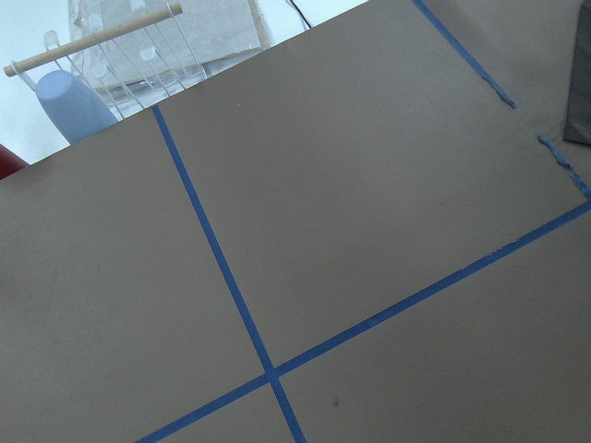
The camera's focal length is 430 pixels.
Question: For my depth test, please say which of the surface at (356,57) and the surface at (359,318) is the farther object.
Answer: the surface at (356,57)

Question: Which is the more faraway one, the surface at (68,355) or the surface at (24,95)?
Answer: the surface at (24,95)

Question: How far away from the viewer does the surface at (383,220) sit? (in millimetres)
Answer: about 502 millimetres

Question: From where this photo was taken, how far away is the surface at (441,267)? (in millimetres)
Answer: about 473 millimetres

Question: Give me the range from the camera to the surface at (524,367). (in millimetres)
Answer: about 426 millimetres

